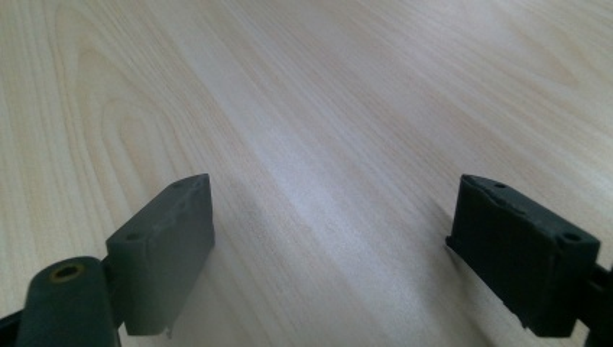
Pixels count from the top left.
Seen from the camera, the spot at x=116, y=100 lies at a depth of 0.132 metres.
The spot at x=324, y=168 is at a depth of 0.116 metres.
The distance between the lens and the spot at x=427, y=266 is 0.098 metres.
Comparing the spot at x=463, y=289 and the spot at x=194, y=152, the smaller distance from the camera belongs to the spot at x=463, y=289.
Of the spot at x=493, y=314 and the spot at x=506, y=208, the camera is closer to the spot at x=506, y=208.
